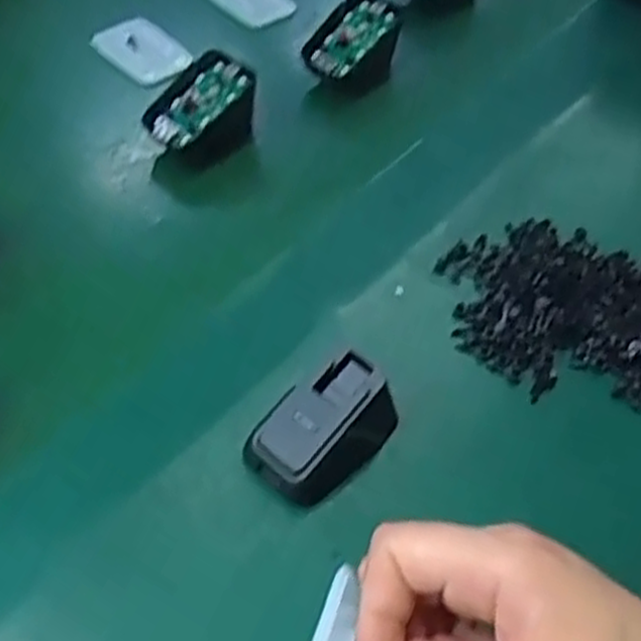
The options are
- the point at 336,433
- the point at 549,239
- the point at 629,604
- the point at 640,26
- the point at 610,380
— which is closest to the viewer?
the point at 629,604

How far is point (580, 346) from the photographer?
0.409m

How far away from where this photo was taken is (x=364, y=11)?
0.545 metres

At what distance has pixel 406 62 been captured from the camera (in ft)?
1.903

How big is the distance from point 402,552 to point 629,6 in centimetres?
55.6

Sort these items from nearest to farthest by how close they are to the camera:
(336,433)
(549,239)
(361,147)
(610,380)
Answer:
(336,433) → (610,380) → (549,239) → (361,147)

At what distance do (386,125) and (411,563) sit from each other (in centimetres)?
37.3

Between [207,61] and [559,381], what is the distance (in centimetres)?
28.3

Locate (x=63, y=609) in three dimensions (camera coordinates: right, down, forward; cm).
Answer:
(-10.3, 11.5, 31.7)

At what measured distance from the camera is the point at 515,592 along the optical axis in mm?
225

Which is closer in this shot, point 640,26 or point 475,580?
point 475,580

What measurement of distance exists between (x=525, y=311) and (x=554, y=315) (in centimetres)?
1.5

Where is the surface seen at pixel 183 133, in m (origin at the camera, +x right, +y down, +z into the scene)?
(-0.081, -0.110, 0.479)

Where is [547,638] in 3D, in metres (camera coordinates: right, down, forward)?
(0.062, 0.086, 0.218)

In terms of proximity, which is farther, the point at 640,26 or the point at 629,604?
the point at 640,26

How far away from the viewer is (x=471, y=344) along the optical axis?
1.339 feet

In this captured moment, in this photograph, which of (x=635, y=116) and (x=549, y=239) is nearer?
(x=549, y=239)

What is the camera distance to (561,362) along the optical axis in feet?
1.325

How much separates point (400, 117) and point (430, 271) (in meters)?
0.167

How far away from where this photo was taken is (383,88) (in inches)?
21.83

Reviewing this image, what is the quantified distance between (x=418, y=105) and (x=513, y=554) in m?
0.413

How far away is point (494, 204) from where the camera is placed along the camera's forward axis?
54.3cm

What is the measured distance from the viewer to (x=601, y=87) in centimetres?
60.5
